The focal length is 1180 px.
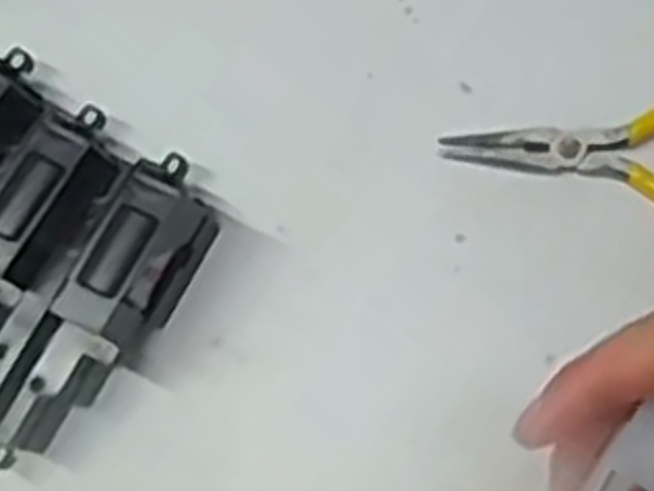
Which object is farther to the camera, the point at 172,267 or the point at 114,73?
the point at 114,73

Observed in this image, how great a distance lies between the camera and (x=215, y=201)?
41.7 centimetres

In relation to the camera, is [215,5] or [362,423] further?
[215,5]

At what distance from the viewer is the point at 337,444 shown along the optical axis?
0.388 m

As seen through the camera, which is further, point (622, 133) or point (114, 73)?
point (114, 73)

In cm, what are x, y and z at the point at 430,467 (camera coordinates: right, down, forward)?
(3.3, 7.0, 38.1)

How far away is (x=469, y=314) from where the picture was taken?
0.390 meters

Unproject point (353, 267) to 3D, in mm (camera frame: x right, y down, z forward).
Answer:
(9, 7, 403)

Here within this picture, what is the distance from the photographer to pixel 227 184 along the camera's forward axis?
1.373 ft

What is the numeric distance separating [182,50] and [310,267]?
9.5 centimetres

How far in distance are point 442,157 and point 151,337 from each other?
0.112 meters

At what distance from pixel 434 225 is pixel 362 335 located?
4.3cm

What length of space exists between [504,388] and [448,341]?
2.4cm

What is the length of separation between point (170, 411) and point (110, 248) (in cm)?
6.0

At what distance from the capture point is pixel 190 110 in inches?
16.87

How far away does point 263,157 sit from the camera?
16.53 inches

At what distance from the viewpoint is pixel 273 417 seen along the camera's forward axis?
0.394 m

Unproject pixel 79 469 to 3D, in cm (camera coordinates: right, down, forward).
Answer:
(-7.6, 7.0, 40.3)

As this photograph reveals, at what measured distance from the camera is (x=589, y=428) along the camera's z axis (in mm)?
246

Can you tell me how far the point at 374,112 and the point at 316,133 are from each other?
2.1 cm

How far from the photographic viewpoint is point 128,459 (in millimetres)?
401
